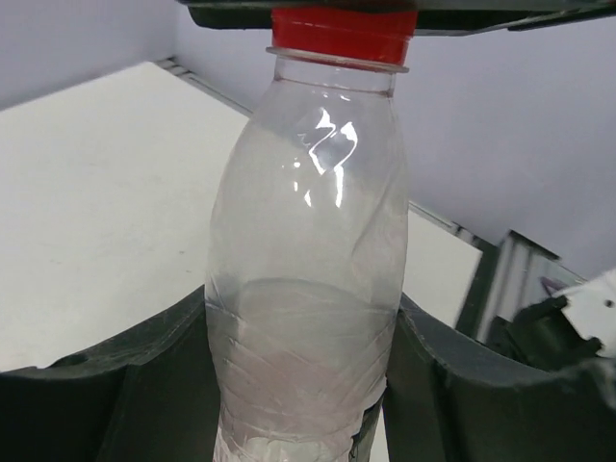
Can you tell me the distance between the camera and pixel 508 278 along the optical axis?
63.9 cm

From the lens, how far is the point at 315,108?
0.286ft

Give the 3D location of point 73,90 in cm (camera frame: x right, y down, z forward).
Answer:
(-37.6, -22.5, 67.4)

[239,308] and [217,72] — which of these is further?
[217,72]

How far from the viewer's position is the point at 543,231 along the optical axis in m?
0.674

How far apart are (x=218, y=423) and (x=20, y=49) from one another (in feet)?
2.196

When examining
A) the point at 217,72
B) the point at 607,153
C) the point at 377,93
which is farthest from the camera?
the point at 217,72

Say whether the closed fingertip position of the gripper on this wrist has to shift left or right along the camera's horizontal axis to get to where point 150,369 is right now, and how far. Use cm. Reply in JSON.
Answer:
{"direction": "left", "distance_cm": 2.7}

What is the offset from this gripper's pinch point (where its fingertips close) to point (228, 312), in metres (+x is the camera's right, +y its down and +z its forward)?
(-0.018, 0.001, -0.047)

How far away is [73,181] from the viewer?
0.550m

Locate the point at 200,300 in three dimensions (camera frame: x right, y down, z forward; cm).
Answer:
(-2.9, 1.9, 11.4)

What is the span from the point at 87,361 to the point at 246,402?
4.5cm

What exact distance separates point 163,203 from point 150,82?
306 millimetres

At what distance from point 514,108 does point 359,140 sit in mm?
610

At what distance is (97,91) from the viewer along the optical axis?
2.266 ft

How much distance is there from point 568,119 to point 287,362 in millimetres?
632

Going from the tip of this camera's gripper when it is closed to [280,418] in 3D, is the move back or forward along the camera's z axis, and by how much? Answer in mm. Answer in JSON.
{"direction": "back", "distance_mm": 46}

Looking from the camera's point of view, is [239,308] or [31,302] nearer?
[239,308]

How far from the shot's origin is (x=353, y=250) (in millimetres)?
92

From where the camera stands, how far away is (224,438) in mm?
120

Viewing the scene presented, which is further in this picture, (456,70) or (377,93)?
(456,70)

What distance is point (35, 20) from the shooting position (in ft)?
1.902

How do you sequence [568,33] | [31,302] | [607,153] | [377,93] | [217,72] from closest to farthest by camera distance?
[377,93]
[31,302]
[568,33]
[607,153]
[217,72]

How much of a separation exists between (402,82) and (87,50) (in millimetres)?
509

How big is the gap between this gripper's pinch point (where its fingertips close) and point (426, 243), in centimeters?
53.4

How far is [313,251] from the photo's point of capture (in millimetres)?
91

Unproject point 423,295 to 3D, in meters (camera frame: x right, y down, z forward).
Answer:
(0.160, 0.090, 0.573)
